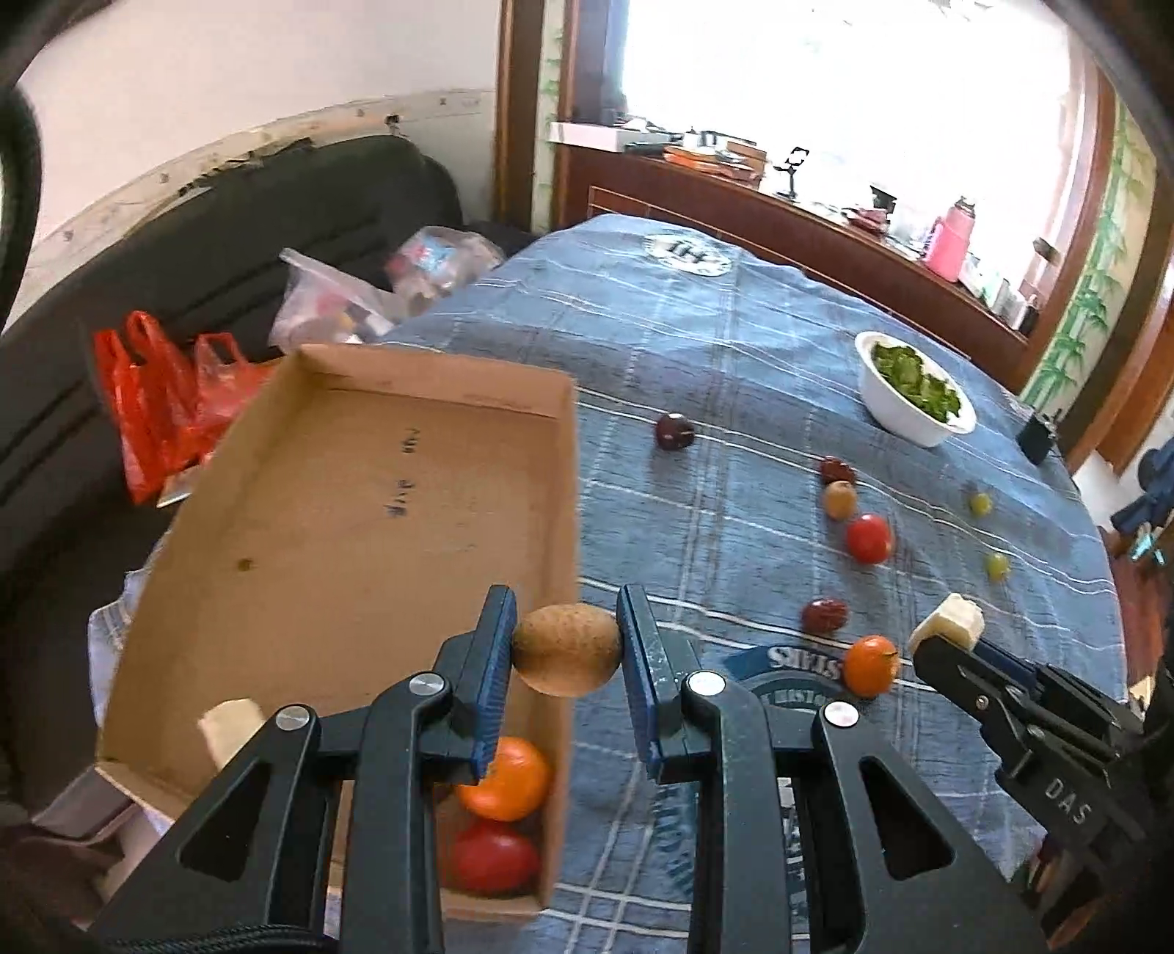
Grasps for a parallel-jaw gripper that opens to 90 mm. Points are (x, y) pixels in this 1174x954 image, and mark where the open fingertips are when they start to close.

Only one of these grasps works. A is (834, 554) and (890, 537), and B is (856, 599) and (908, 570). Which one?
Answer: A

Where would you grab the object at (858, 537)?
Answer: [[822, 526], [901, 558]]

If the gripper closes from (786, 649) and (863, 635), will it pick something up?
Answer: No

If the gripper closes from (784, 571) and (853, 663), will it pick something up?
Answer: No

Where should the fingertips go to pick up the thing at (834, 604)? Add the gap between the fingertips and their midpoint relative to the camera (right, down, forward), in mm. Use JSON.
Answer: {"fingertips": [[786, 627], [851, 611]], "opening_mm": 51, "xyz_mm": [148, 80, 222]}

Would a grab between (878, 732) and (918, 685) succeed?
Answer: No

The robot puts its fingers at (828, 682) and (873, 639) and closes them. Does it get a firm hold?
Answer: Yes

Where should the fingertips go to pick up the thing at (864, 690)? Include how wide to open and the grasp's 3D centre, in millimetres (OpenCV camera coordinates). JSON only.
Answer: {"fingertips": [[832, 708], [878, 633]], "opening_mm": 62, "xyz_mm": [164, 105, 198]}

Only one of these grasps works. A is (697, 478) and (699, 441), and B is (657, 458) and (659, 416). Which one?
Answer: B

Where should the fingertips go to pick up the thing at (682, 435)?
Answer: [[643, 434], [699, 443]]

